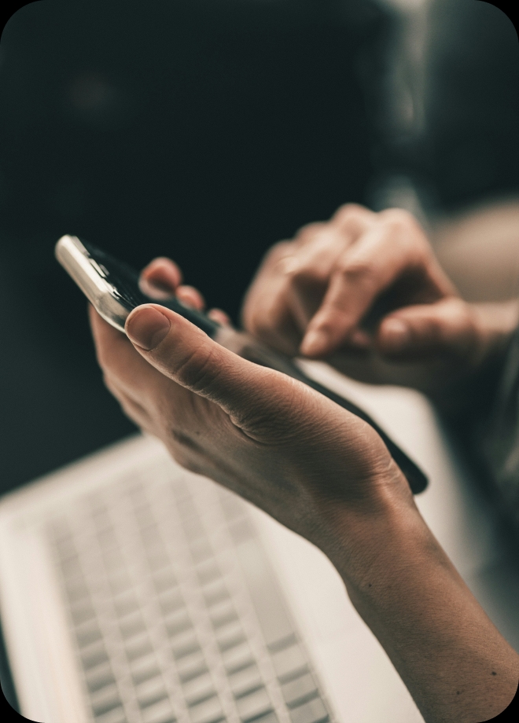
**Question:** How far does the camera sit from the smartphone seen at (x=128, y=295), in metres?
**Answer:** 0.203 m

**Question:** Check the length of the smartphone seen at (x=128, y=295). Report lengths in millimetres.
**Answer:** 135 mm

